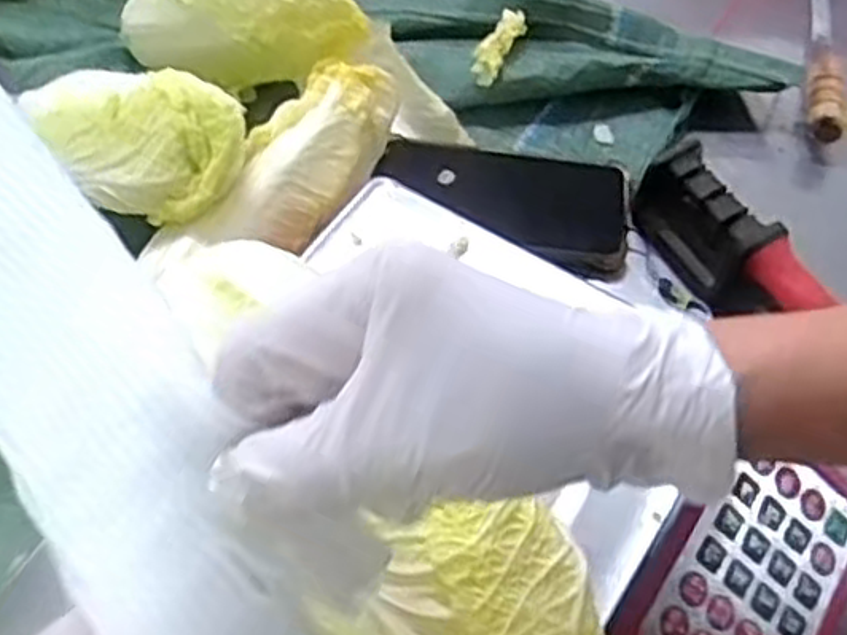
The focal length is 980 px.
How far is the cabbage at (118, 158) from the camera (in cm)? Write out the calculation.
Opposite edges: (18, 106), (243, 106)
Actual size ≈ 13.2 cm
Size in pixels = 243 - 18 = 225 px
Distance = focal length · actual size / size in pixels = 980 · 13.2 / 225 = 57.5 cm
